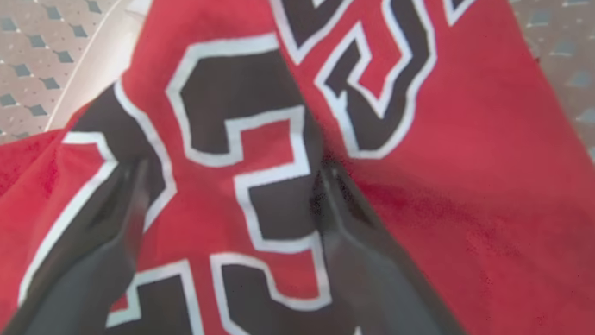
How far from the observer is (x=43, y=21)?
0.504 ft

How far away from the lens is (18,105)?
16.2 cm

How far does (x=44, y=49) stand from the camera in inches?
6.27

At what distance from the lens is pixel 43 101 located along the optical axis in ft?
0.56

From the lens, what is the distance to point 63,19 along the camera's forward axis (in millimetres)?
159

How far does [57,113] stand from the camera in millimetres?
175
